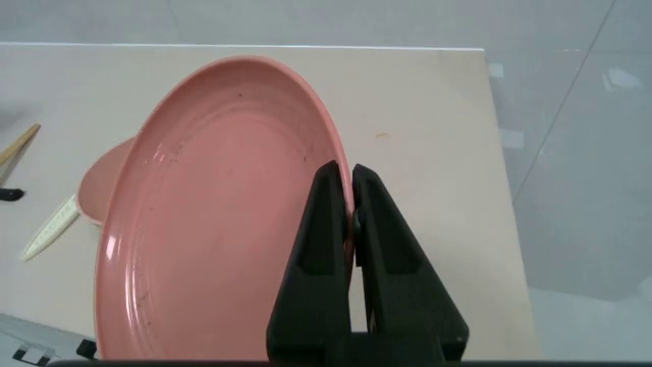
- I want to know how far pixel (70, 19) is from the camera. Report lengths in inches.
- 30.2 in
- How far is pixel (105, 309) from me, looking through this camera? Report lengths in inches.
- 6.8 in
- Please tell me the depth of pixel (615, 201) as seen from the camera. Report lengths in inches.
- 28.4 in
